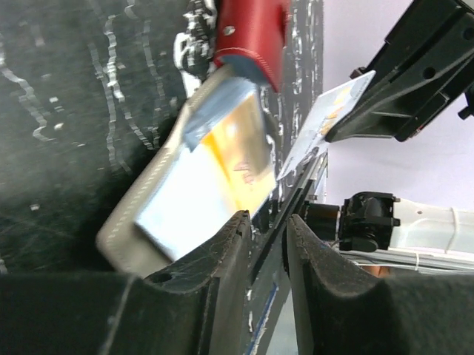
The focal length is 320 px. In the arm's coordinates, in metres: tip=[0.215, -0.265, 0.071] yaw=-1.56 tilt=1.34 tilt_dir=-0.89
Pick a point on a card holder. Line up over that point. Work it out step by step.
Card holder: at (134, 229)
Where the gripper would land: (191, 210)
Offset right in the picture: about -0.032 m
Offset up in the picture: about 0.001 m
Picture right, in the arm's axes = (cos(yaw), sin(yaw)) = (cos(-1.56), sin(-1.56)) = (0.011, -1.000)
Picture up, in the arm's axes = (-sin(yaw), cos(yaw)) = (1.000, 0.011)
Move = offset right * picture right + offset up * picture up = -0.032 * (0.011, -1.000) + 0.001 * (1.000, 0.011) = (0.001, 0.032) m
Goal = tip + move = (0.215, -0.265) + (0.001, 0.032) = (0.216, -0.233) m
Length of the move = sqrt(0.001^2 + 0.032^2) = 0.032 m
Lined up before moving (within 0.02 m)? 0.032 >= 0.02, so no
